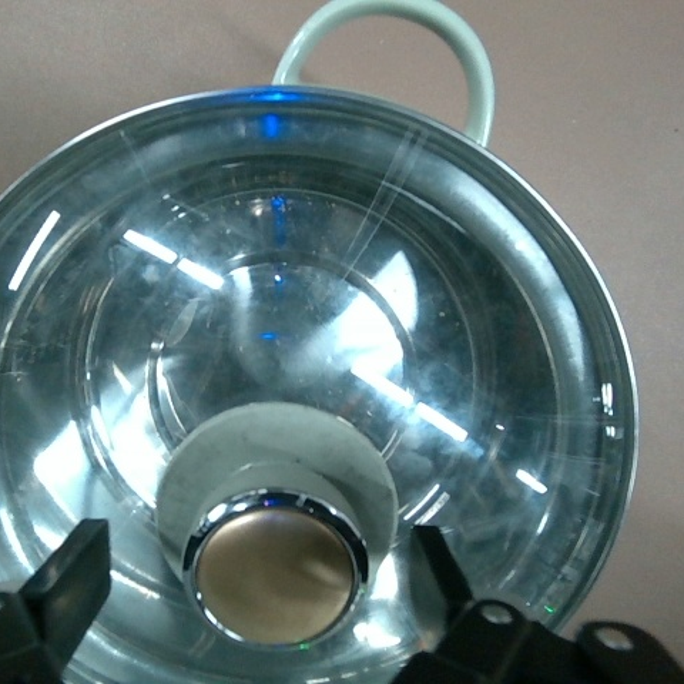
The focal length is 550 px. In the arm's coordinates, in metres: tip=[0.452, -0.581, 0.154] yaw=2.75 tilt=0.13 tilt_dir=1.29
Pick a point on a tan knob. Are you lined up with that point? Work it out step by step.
Tan knob: at (274, 569)
Spot straight below the gripper: (260, 556)
Gap right in the image ≈ 0.005 m
Gap up in the image ≈ 0.018 m, after correcting for the viewing angle (in raw pixels, the point is below the landing spot)
Image right, in the arm's axes = (cos(yaw), sin(yaw)) = (cos(2.75), sin(2.75)) = (-0.924, 0.382)
Image up, in the arm's axes = (-sin(yaw), cos(yaw)) = (-0.382, -0.924)
Move = gap right * image right + gap up * image up = 0.005 * (-0.924, 0.382) + 0.018 * (-0.382, -0.924) = (-0.011, -0.015) m
New position = tip + move = (0.452, -0.581) + (-0.011, -0.015) = (0.441, -0.596) m
Length of the move = sqrt((-0.011)^2 + (-0.015)^2) = 0.019 m
Lined up (within 0.02 m)? 0.019 < 0.02, so yes
